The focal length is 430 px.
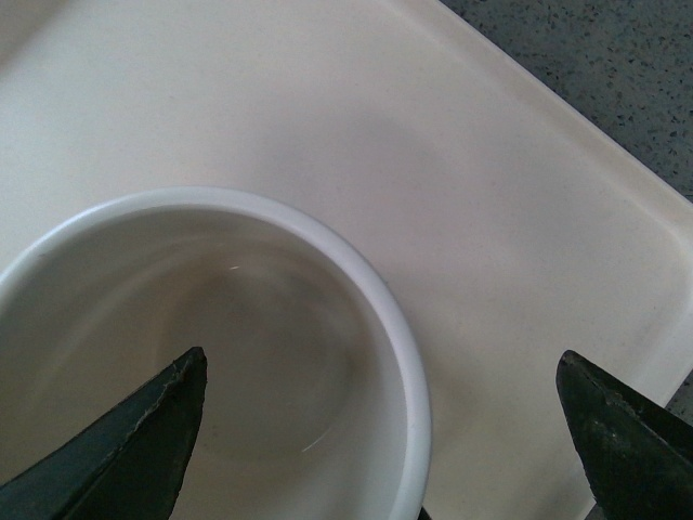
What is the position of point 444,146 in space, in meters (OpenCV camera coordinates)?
(0.041, -0.049, 0.180)

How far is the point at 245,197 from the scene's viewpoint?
0.087m

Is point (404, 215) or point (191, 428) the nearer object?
point (191, 428)

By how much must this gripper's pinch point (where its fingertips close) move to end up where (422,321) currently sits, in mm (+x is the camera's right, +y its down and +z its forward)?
(22, 0, 71)

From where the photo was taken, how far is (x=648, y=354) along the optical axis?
6.88 inches

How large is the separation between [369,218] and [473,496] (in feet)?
0.381

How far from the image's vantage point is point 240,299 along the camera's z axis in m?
0.168

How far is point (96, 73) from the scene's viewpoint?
176 millimetres

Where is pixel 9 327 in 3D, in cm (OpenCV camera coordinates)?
(-6.8, 1.3, 8.6)

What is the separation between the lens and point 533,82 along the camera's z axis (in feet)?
0.582

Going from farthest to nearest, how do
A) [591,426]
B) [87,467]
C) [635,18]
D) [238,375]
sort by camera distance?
[635,18] > [238,375] > [591,426] > [87,467]

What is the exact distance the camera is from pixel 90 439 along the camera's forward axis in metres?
0.069

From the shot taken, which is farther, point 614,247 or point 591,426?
point 614,247

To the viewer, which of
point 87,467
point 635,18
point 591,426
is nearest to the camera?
point 87,467

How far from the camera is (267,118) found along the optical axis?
6.96 inches

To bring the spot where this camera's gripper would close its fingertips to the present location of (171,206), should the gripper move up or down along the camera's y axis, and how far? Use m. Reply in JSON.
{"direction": "up", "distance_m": 0.034}

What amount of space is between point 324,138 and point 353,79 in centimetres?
2.9

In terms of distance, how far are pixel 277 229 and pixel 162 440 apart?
1.82 inches

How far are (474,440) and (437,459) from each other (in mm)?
16

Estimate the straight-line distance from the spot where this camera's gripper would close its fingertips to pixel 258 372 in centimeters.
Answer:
8.0

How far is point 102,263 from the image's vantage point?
0.325ft

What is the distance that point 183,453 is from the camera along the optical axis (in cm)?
8.9

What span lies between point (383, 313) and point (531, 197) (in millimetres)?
125

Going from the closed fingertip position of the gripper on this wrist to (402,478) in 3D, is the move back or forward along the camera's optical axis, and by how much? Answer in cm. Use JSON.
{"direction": "back", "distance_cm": 2.0}

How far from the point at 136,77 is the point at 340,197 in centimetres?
9.8

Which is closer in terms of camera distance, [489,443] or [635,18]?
[489,443]

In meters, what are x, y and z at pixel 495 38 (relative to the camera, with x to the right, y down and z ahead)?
(0.066, -0.100, 0.188)
